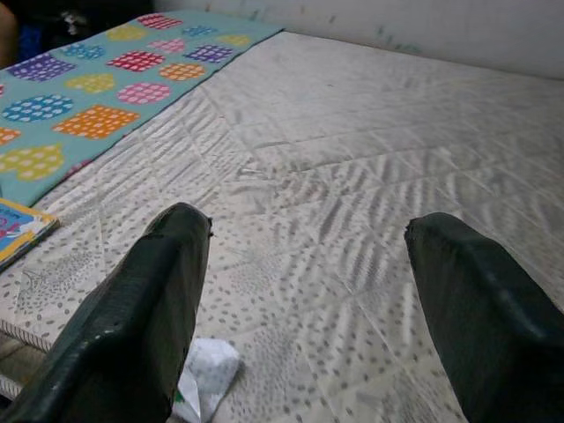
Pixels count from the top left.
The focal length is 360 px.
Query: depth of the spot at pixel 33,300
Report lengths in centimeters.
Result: 43.9 cm.
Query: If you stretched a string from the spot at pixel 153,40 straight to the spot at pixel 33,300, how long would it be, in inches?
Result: 38.1 in.
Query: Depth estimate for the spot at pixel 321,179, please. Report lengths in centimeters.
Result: 65.6 cm.
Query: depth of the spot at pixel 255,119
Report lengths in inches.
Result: 32.1 in.
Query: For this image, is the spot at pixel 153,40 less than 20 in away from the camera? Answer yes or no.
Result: No.
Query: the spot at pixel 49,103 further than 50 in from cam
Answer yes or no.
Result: No.
